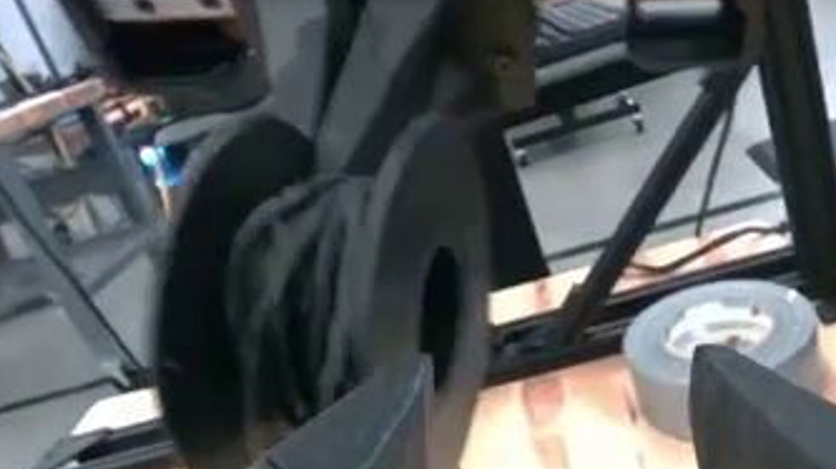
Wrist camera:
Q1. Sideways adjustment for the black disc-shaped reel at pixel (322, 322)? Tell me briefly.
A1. Close to 3.8 centimetres to the left.

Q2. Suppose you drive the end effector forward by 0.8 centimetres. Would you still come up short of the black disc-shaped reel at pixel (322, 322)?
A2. Yes

